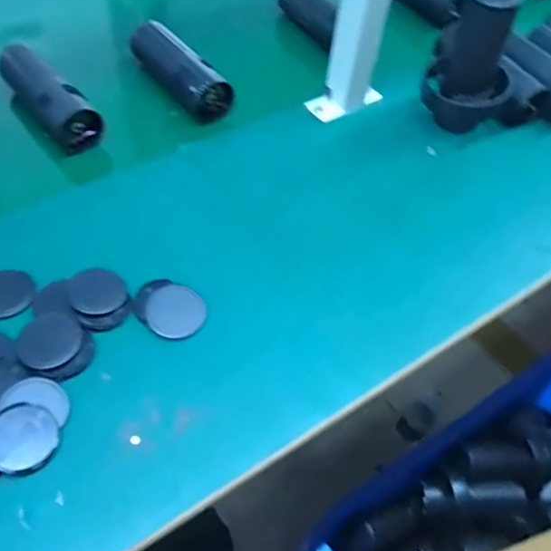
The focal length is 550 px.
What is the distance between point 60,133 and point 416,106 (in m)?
0.442

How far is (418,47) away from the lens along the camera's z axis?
77.6 cm

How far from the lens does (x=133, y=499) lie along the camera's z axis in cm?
39.1

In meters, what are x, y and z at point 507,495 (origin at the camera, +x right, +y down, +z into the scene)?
(0.347, 0.331, 0.846)

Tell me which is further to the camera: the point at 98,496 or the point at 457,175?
the point at 457,175

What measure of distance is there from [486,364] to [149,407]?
4.063 ft

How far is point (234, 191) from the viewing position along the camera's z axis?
2.067ft

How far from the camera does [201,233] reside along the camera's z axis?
615 mm

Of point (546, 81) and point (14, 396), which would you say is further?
point (546, 81)

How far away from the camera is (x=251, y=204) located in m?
0.631

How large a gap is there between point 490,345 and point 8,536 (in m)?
1.362

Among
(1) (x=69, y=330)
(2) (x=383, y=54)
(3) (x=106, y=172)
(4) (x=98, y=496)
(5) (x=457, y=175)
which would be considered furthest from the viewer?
(2) (x=383, y=54)

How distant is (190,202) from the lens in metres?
0.616

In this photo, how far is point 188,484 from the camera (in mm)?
399

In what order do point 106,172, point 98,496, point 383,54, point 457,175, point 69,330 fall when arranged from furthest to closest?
point 383,54, point 457,175, point 106,172, point 69,330, point 98,496

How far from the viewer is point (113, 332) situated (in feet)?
1.528

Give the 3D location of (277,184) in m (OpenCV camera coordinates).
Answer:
(0.001, -0.108, 0.642)

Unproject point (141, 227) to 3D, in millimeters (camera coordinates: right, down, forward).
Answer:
(-147, -53, 592)

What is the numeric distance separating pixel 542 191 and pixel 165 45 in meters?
0.489

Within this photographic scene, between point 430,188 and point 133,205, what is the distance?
34.6 cm

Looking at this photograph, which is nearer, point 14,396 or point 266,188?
point 14,396

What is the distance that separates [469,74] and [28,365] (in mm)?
532

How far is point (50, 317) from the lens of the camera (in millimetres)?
459
